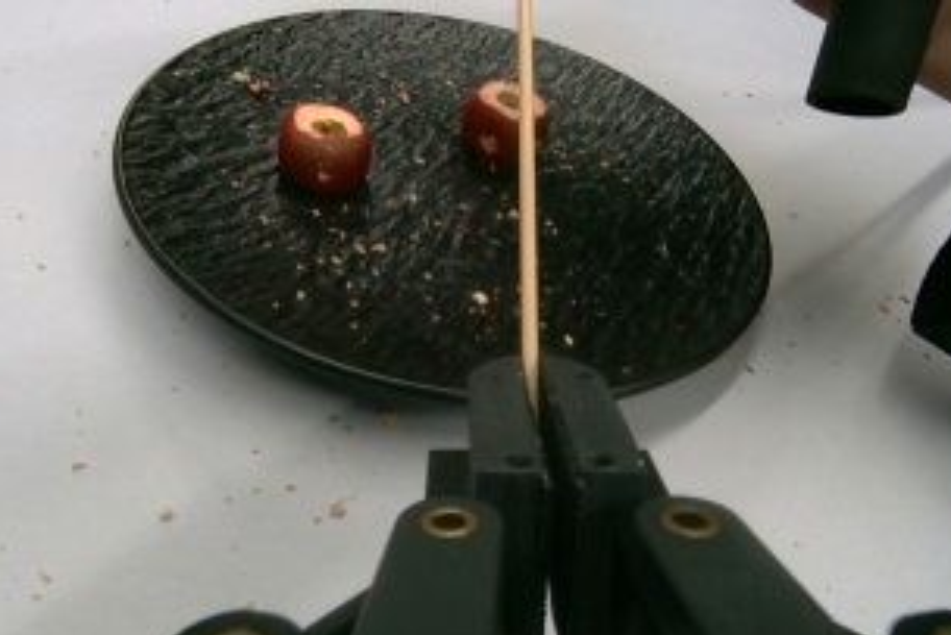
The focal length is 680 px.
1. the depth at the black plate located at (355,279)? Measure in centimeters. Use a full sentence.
In camera coordinates, the black plate located at (355,279) has a depth of 19.0 centimeters.
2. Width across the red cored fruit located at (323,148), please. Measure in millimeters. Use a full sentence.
From the image, the width of the red cored fruit located at (323,148) is estimated at 28 millimeters.
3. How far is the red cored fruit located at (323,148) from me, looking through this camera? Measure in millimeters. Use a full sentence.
Seen from the camera, the red cored fruit located at (323,148) lies at a depth of 205 millimeters.
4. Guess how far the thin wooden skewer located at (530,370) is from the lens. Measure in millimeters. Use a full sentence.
The range from the camera to the thin wooden skewer located at (530,370) is 107 millimeters.
